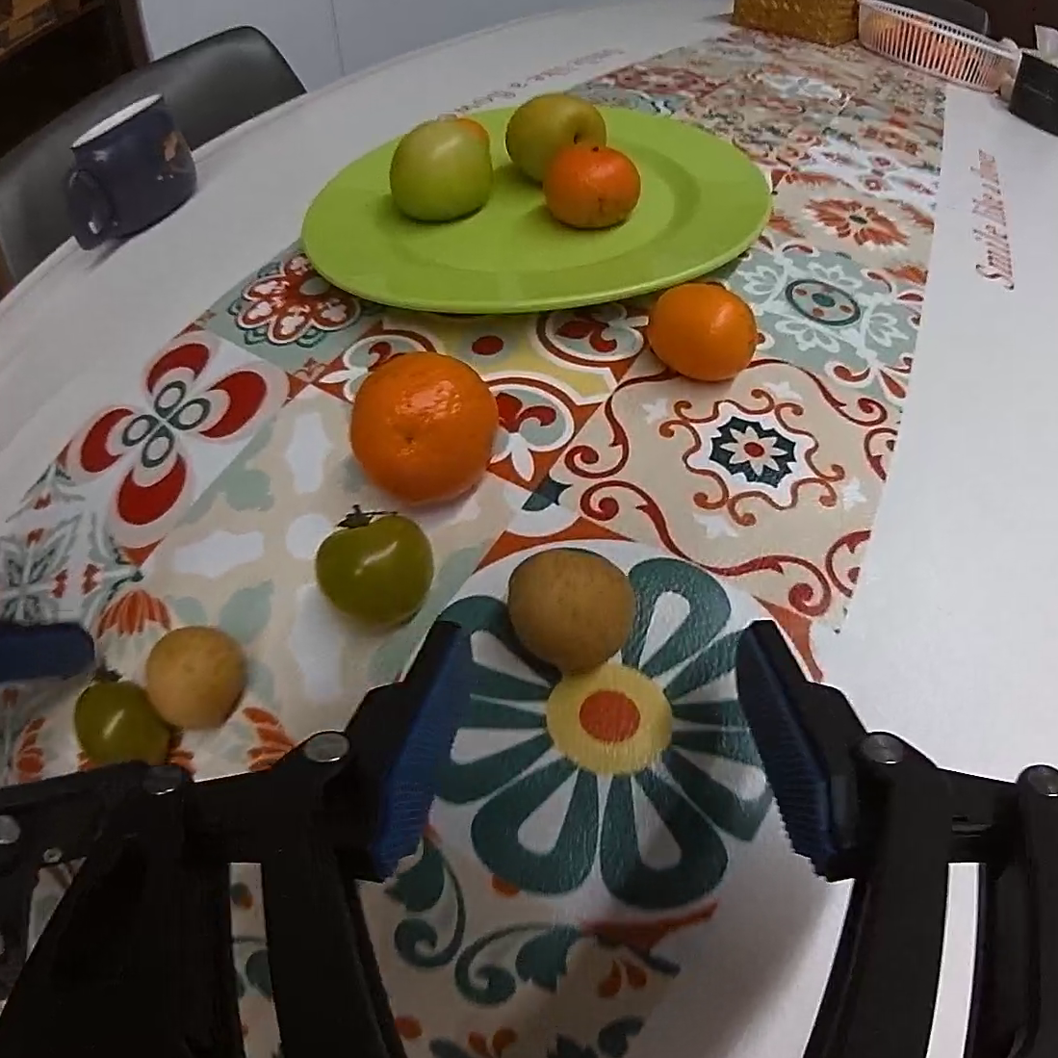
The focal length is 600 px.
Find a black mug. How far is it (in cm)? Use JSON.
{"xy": [148, 146], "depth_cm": 26.2}
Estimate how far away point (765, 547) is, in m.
0.157
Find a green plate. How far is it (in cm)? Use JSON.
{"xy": [704, 203], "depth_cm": 24.8}
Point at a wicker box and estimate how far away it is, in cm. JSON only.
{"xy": [789, 3], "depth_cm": 59.2}
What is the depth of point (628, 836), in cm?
11.2
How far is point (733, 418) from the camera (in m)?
0.185
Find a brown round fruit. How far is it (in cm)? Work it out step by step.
Position in the image: (571, 599)
Opposite edges: (512, 573), (626, 639)
Size in the image = √((626 − 512)² + (639 − 573)²) = 132 px
Actual size ≈ 2.8 cm
Depth = focal length × actual size / size in the image = 600 × 2.8 / 132 = 12.7 cm
